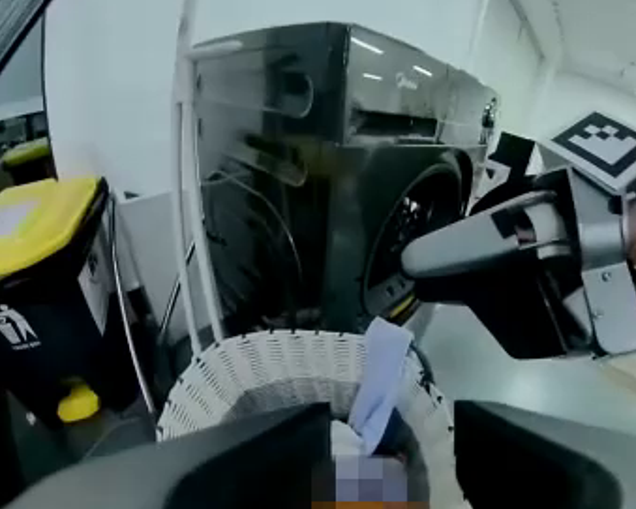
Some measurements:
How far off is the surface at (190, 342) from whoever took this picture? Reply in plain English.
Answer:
That's 0.916 meters.
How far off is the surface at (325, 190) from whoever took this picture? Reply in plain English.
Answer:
That's 0.362 meters.
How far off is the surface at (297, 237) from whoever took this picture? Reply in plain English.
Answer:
That's 0.446 meters.
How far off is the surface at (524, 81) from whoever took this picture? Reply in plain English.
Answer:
That's 3.109 meters.
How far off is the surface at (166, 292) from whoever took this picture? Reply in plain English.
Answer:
That's 0.836 meters.
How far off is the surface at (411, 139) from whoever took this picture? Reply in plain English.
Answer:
That's 0.390 meters.
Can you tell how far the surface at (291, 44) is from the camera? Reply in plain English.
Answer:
I'd say 0.319 meters.
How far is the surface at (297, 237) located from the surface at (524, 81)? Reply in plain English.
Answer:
I'd say 4.765 meters.
